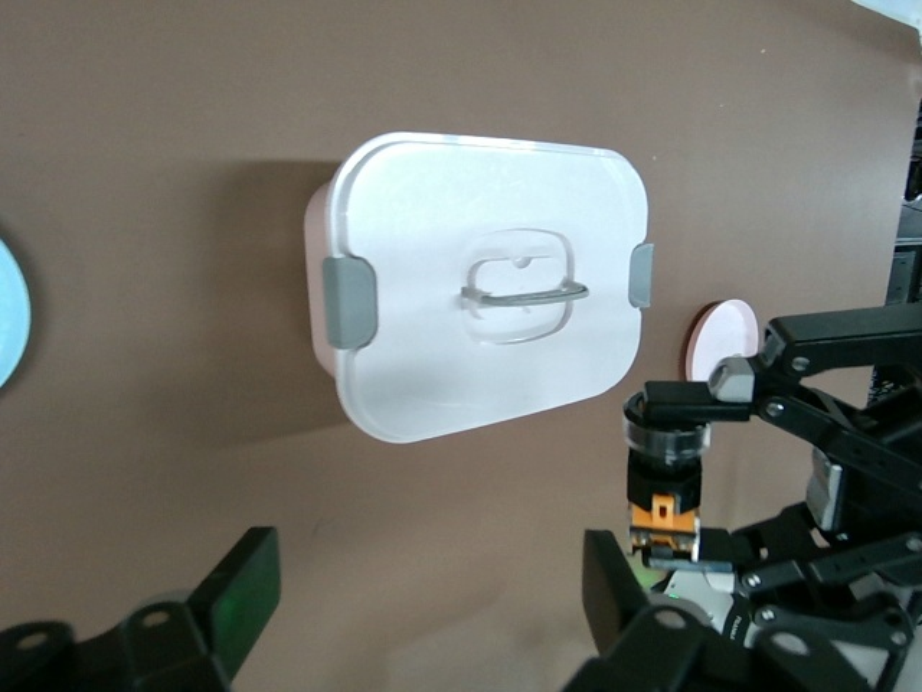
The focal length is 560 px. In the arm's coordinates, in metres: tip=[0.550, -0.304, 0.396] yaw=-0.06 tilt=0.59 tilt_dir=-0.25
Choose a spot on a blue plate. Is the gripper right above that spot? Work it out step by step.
Blue plate: pixel (15, 294)
Where the gripper would land: (203, 353)
Error right in the picture ≈ -0.123 m
Error up in the picture ≈ 0.061 m
Picture right, in the arm's axes = (cos(yaw), sin(yaw)) = (cos(-0.06), sin(-0.06)) = (0.998, -0.060)
Picture up, in the arm's axes = (-sin(yaw), cos(yaw)) = (0.060, 0.998)
Move = error right × picture right + error up × picture up = -0.123 × (0.998, -0.060) + 0.061 × (0.060, 0.998) = (-0.119, 0.068) m
Goal = tip + move = (0.550, -0.304) + (-0.119, 0.068) = (0.431, -0.236) m
Distance to move = √((-0.119)² + 0.068²) = 0.137 m
Lined up (within 0.02 m)? 0.137 ≥ 0.02, so no
